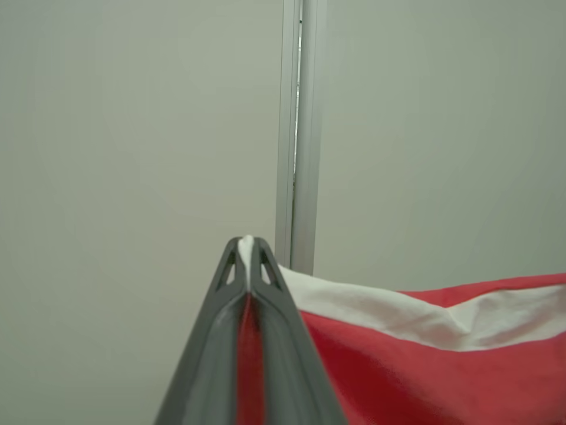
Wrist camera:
- How much distance separates the camera from pixel (361,258), in centimetres? Spell it out.
- Fifty-five centimetres
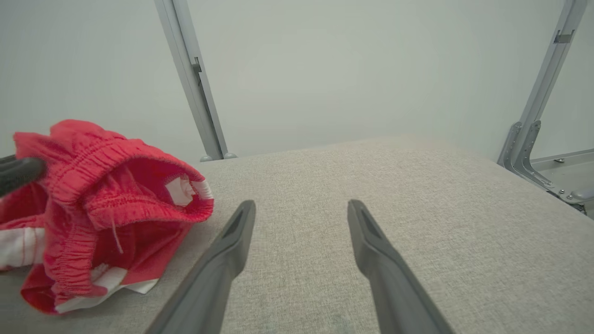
- How much distance separates the camera from pixel (398,223), in centimetres? Spell it out.
- Twenty-one centimetres
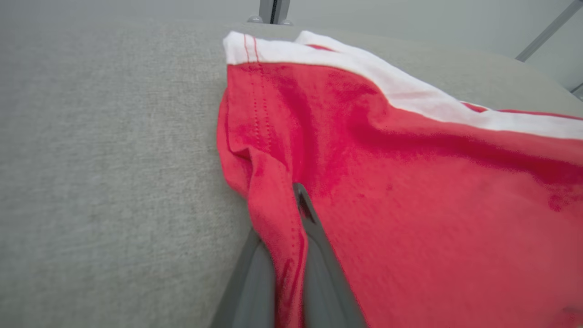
- How much distance separates the camera from pixel (186,12), in centimetres? Spell it out.
- Forty-four centimetres
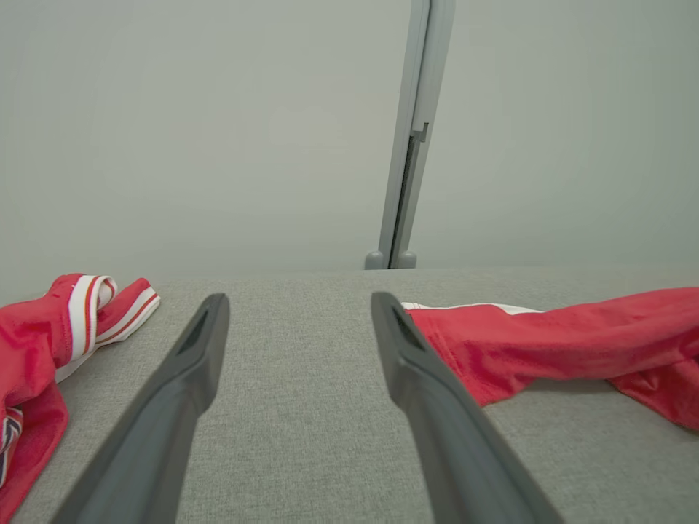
- How much distance separates the camera from pixel (86,280), in centimetres? Spell it out.
- Twenty-six centimetres
